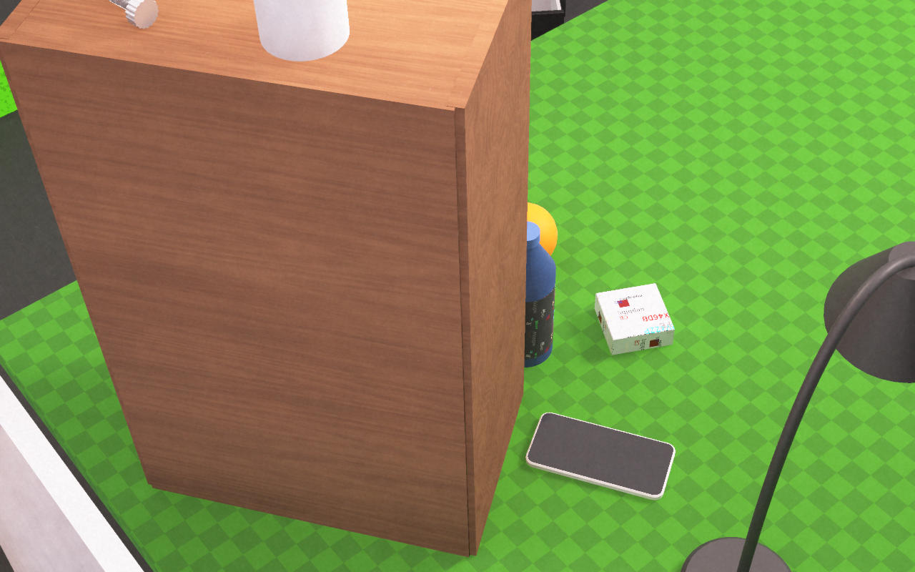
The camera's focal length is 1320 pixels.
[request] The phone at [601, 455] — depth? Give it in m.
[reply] 1.44m
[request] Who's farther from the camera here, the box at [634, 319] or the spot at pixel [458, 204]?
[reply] the box at [634, 319]
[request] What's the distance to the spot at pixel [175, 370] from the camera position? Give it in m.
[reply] 1.26m
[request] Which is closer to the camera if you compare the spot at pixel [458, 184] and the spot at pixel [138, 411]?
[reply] the spot at pixel [458, 184]
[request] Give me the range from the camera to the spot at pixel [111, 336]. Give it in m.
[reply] 1.25m
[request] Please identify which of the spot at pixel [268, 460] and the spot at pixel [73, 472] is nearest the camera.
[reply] the spot at pixel [268, 460]
